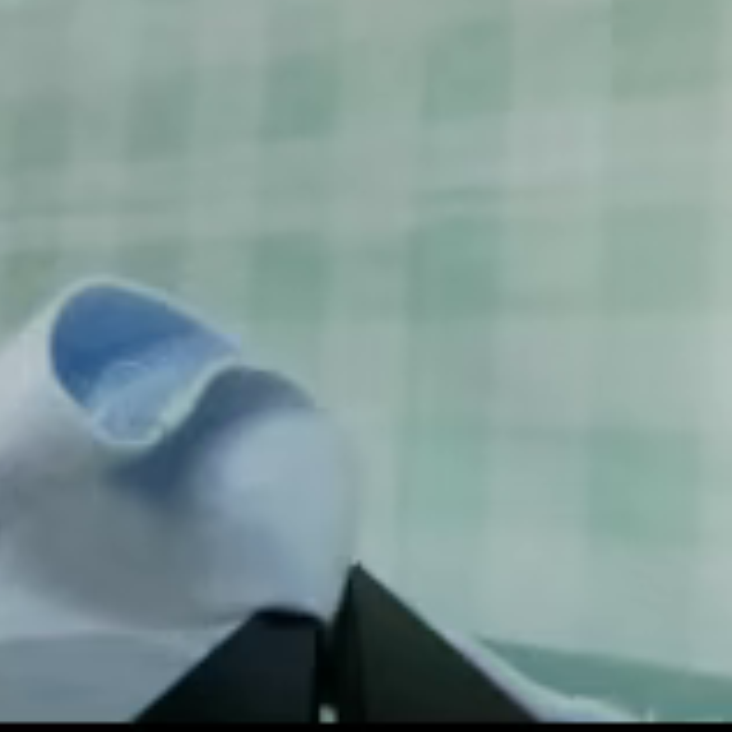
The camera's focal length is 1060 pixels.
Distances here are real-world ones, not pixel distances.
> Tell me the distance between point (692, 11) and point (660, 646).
approx. 22.4 cm
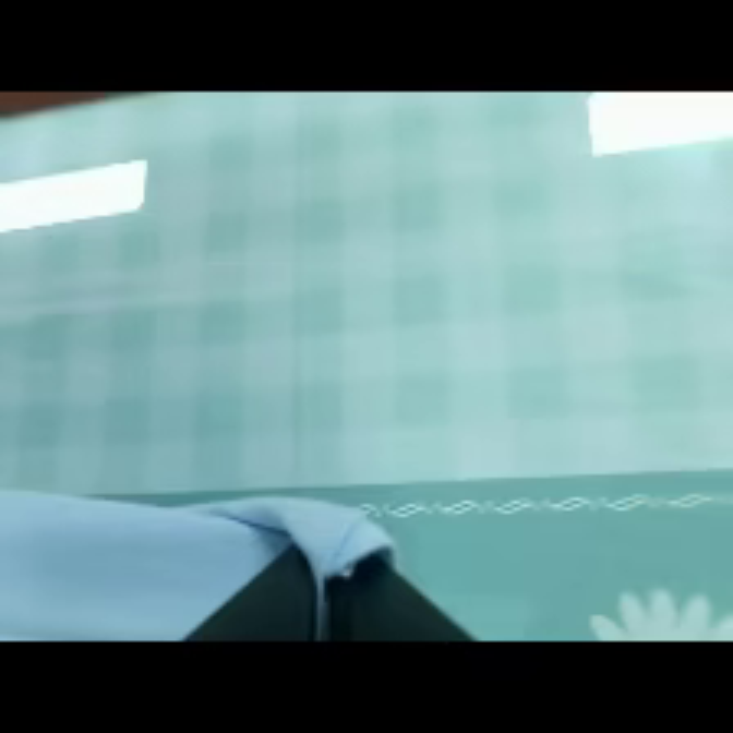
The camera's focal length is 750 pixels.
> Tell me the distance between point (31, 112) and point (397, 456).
approx. 47.8 cm
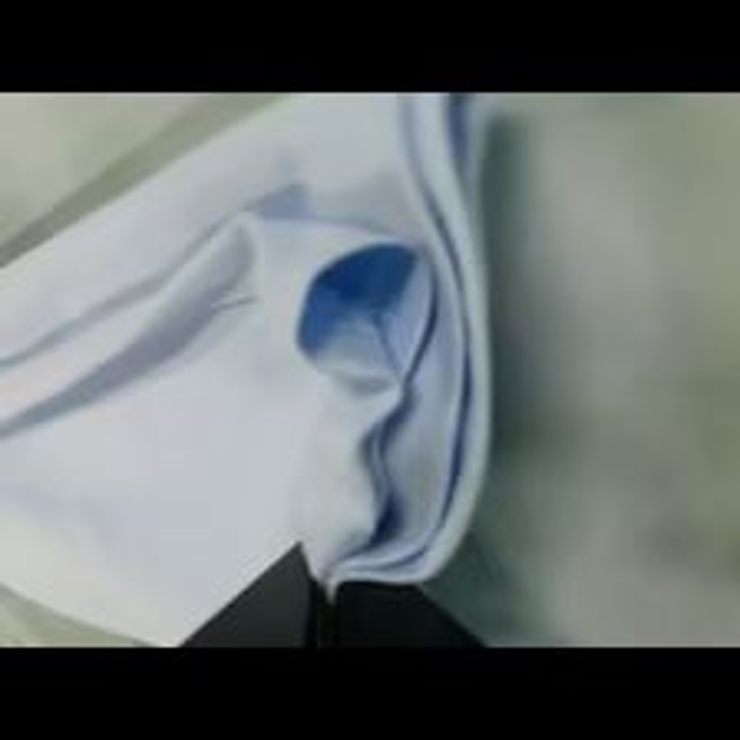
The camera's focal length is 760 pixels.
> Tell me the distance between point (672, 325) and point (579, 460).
approx. 3.6 cm
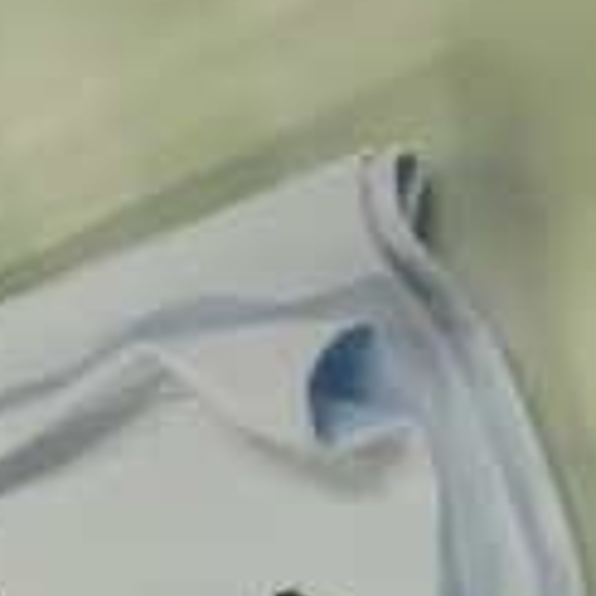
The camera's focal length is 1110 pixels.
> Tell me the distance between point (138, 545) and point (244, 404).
approx. 6.3 cm
